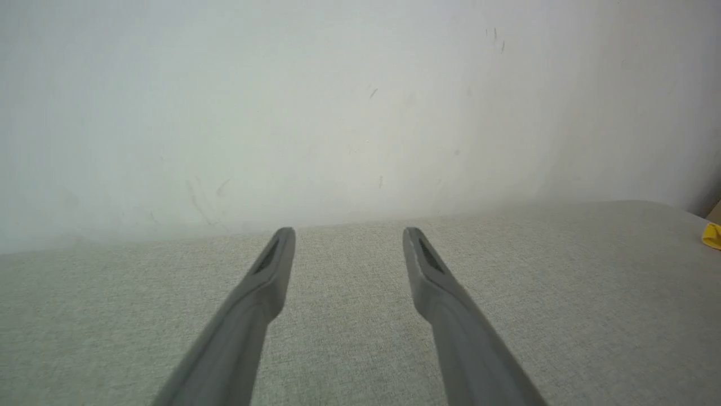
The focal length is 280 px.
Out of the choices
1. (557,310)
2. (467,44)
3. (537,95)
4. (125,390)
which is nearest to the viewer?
(125,390)

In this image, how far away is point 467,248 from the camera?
279 mm

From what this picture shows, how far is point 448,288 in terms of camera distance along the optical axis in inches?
2.84

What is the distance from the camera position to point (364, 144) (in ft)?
1.27

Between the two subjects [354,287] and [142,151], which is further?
[142,151]

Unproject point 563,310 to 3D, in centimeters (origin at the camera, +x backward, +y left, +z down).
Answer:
(-20.5, -15.5, 8.7)

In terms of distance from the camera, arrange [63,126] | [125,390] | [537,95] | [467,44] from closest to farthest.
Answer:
[125,390] → [63,126] → [467,44] → [537,95]

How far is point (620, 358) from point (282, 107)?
375 mm

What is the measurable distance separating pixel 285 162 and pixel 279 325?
0.23 meters

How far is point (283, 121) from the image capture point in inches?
13.56

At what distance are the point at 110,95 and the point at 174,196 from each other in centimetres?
13.0

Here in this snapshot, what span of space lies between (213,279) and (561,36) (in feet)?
1.77

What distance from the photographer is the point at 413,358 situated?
16.5 cm

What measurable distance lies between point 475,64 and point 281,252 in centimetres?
39.6

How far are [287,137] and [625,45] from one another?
0.56 m

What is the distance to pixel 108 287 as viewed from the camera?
0.700ft

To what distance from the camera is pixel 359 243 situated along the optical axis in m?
0.28

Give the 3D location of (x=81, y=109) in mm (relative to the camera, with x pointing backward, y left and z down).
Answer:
(-281, 293, -92)

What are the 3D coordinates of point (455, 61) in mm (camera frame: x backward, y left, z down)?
(-368, -129, -178)

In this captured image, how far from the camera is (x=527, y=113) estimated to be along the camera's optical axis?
1.445ft

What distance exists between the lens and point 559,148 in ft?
1.63

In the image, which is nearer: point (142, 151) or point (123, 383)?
point (123, 383)

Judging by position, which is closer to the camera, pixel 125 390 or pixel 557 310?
pixel 125 390
